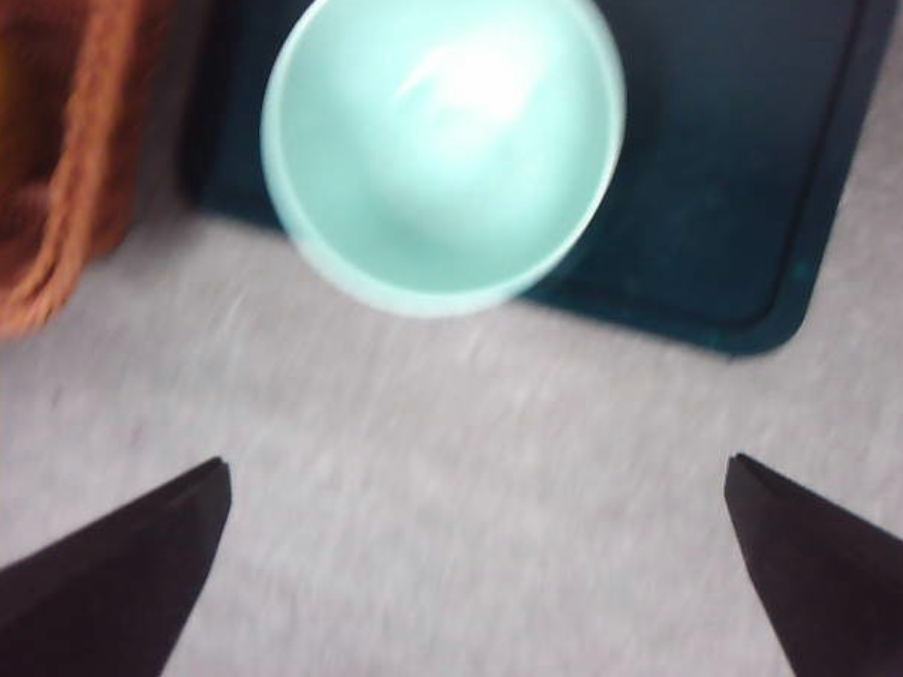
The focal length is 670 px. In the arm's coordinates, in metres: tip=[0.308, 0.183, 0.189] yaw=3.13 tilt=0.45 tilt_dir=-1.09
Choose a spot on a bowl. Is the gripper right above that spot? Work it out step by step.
Bowl: pixel (444, 107)
Spot straight below the gripper: (563, 396)
Offset right in the picture ≈ -0.047 m
Offset up in the picture ≈ 0.117 m
Picture right, in the arm's axes = (cos(yaw), sin(yaw)) = (cos(3.13), sin(3.13)) = (-1.000, 0.012)
Picture up, in the arm's axes = (-sin(yaw), cos(yaw)) = (-0.012, -1.000)
Move = offset right × picture right + offset up × picture up = -0.047 × (-1.000, 0.012) + 0.117 × (-0.012, -1.000) = (0.046, -0.118) m
Goal = tip + move = (0.308, 0.183) + (0.046, -0.118) = (0.354, 0.065) m
Length of the move = √(0.046² + (-0.118)²) = 0.127 m
Lined up (within 0.02 m)? 0.127 ≥ 0.02, so no
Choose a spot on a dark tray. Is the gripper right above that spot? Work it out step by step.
Dark tray: pixel (753, 54)
Spot straight below the gripper: (563, 396)
Offset right in the picture ≈ 0.072 m
Offset up in the picture ≈ 0.136 m
Picture right, in the arm's axes = (cos(yaw), sin(yaw)) = (cos(3.13), sin(3.13)) = (-1.000, 0.012)
Picture up, in the arm's axes = (-sin(yaw), cos(yaw)) = (-0.012, -1.000)
Move = offset right × picture right + offset up × picture up = 0.072 × (-1.000, 0.012) + 0.136 × (-0.012, -1.000) = (-0.074, -0.135) m
Goal = tip + move = (0.308, 0.183) + (-0.074, -0.135) = (0.234, 0.048) m
Length of the move = √((-0.074)² + (-0.135)²) = 0.154 m
Lined up (within 0.02 m)? 0.154 ≥ 0.02, so no
